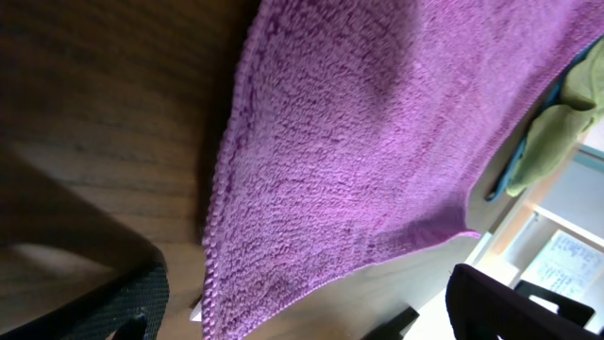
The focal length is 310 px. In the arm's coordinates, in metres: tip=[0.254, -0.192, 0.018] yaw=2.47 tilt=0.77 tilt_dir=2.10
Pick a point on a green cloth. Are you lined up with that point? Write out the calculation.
Green cloth: pixel (569, 118)
Where the gripper would land, going straight down: (256, 233)
Gap right in the picture ≈ 0.424 m
Gap up in the picture ≈ -0.103 m (measured parallel to the ground, though from here the point appears above the landing spot)
Picture right, in the arm's axes = (cos(yaw), sin(yaw)) = (cos(2.47), sin(2.47)) = (-0.783, 0.622)
Picture up, in the arm's axes = (-sin(yaw), cos(yaw)) = (-0.622, -0.783)
Move = gap right × picture right + gap up × picture up = 0.424 × (-0.783, 0.622) + (-0.103) × (-0.622, -0.783) = (-0.268, 0.344) m
New position = tip + move = (0.254, -0.192) + (-0.268, 0.344) = (-0.014, 0.152) m
Length of the move = √((-0.268)² + 0.344²) = 0.436 m
Lined up (within 0.02 m)? 0.436 ≥ 0.02, so no
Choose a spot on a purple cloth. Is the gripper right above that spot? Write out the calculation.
Purple cloth: pixel (389, 86)
Where the gripper would land, going straight down: (256, 233)
Gap right in the picture ≈ 0.069 m
Gap up in the picture ≈ 0.033 m
Picture right, in the arm's axes = (cos(yaw), sin(yaw)) = (cos(2.47), sin(2.47)) = (-0.783, 0.622)
Picture up, in the arm's axes = (-sin(yaw), cos(yaw)) = (-0.622, -0.783)
Move = gap right × picture right + gap up × picture up = 0.069 × (-0.783, 0.622) + 0.033 × (-0.622, -0.783) = (-0.075, 0.017) m
New position = tip + move = (0.254, -0.192) + (-0.075, 0.017) = (0.179, -0.175) m
Length of the move = √((-0.075)² + 0.017²) = 0.077 m
Lined up (within 0.02 m)? 0.077 ≥ 0.02, so no
